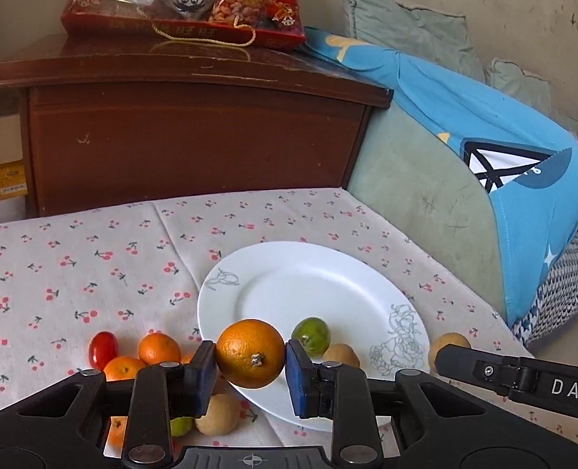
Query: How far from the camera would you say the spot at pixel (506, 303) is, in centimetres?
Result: It's about 35.0 centimetres away.
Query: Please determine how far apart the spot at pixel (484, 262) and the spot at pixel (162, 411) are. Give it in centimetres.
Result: Best guess: 39.3 centimetres.
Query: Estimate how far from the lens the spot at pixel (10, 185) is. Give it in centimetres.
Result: That's 42.8 centimetres.
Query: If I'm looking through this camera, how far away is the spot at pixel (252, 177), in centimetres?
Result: It's about 46.7 centimetres away.
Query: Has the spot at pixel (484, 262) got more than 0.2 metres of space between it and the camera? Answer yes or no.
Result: yes
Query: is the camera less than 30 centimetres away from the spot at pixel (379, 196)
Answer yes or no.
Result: no
